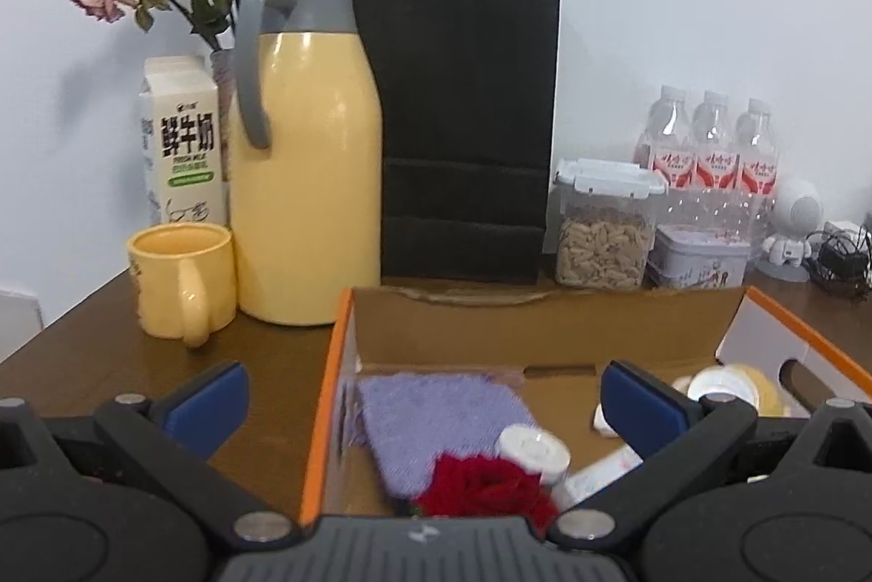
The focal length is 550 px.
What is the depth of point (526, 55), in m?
0.535
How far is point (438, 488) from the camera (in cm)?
20.7
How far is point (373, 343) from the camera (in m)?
0.400
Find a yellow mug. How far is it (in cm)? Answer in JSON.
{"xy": [180, 263], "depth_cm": 41.1}
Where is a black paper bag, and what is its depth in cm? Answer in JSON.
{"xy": [460, 49], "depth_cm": 54.7}
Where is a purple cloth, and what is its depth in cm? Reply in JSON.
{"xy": [415, 417], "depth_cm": 31.9}
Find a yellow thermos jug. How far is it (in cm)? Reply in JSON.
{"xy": [304, 120], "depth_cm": 43.0}
